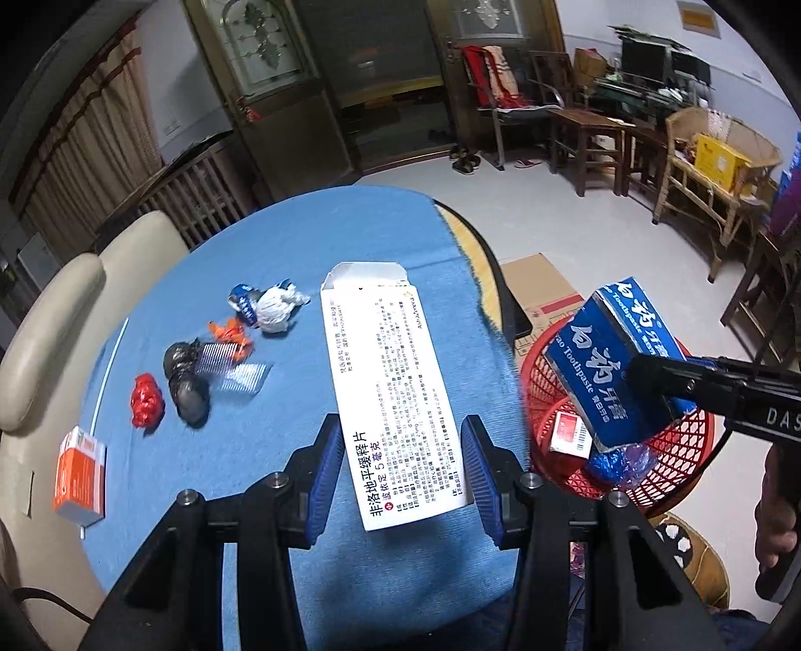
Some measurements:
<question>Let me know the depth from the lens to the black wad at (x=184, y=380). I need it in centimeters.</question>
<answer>About 28.1 cm from the camera.</answer>
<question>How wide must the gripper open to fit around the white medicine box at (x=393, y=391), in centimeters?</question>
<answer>Around 4.5 cm, I'd say.</answer>
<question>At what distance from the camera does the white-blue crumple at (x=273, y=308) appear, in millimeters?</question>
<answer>326 mm or so.</answer>
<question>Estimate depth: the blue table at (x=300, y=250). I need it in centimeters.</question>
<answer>Roughly 47.5 cm from the viewpoint.</answer>
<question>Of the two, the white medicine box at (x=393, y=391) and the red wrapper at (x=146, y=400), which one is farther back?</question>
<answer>the red wrapper</answer>
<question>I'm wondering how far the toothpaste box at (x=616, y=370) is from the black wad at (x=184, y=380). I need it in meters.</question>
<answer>0.390 m</answer>
